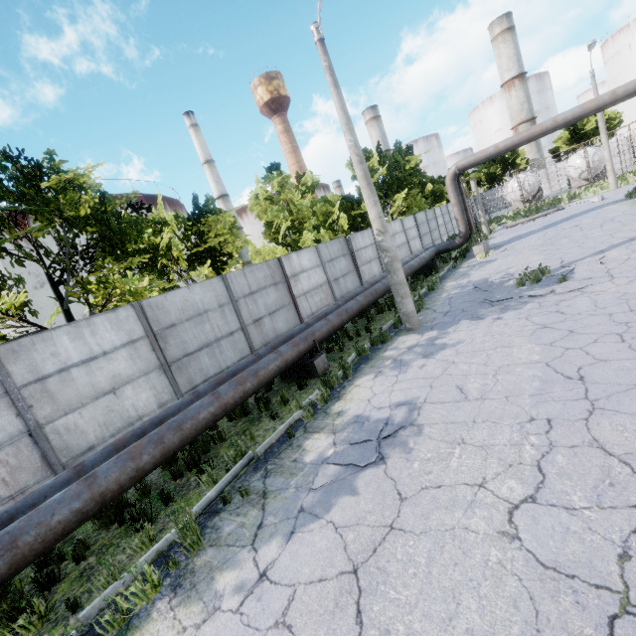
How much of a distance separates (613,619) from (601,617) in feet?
0.22

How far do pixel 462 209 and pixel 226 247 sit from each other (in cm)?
1329

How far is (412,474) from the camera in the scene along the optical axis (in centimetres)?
427

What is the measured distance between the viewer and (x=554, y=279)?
965 cm

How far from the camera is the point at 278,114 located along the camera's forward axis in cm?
6931

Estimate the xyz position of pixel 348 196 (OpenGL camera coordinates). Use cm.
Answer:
(216, 869, -2269)

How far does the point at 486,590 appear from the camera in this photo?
107 inches

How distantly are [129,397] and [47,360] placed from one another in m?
1.91

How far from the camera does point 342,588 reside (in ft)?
10.4

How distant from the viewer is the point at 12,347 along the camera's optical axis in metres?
6.48

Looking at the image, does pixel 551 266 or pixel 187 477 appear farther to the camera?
pixel 551 266

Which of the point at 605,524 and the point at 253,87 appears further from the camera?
the point at 253,87

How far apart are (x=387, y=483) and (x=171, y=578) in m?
3.02

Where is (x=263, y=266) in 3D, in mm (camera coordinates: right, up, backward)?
(-2048, 1935, -12023)

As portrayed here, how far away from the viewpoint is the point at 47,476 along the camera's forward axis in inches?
257

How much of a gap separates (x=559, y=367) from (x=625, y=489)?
105 inches

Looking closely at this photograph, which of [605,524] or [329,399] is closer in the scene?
[605,524]

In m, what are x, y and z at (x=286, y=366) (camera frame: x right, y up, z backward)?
(-0.80, -1.23, -8.10)

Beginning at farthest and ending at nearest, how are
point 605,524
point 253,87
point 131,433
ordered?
point 253,87
point 131,433
point 605,524

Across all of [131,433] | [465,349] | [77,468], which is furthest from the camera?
[465,349]

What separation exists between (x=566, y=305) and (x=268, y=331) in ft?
29.1

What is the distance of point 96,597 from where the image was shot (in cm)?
421

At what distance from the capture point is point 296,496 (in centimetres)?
468
